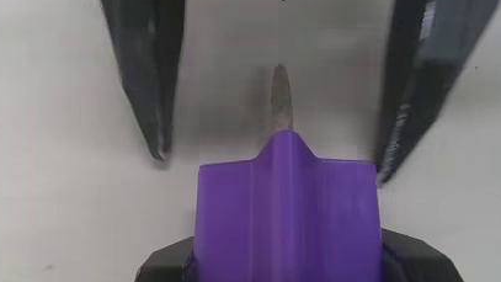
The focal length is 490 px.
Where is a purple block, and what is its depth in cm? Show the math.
Pixel: (286, 223)
Opposite edges: (195, 236), (379, 233)
Size in pixels = sqrt((379 - 195)^2 + (236 - 233)^2) = 184 px
Real size ≈ 3.1 cm
Depth = focal length * real size / size in pixels = 490 * 3.1 / 184 = 8.3 cm
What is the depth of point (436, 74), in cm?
9.1
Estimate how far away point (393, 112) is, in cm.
9.8
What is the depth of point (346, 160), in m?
0.086
